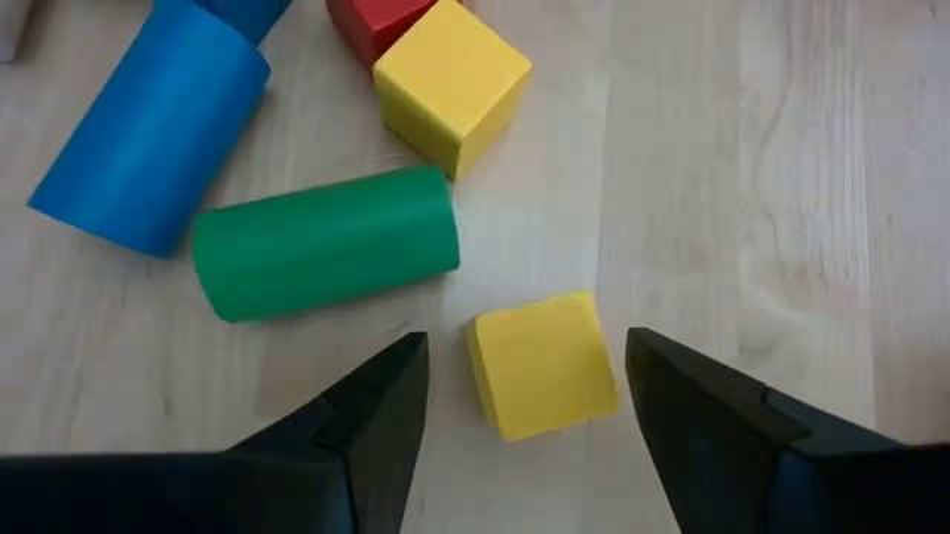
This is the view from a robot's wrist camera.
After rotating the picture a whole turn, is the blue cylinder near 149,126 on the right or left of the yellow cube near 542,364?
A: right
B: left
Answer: B
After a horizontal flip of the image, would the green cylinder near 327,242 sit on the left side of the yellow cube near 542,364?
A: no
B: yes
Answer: A
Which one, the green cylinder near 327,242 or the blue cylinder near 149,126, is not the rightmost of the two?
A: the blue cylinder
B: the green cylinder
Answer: A
